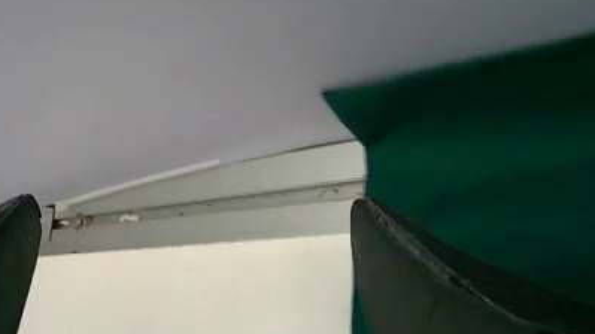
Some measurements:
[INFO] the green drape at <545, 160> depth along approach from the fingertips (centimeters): 5.8
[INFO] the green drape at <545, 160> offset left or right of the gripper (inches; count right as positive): +5.3
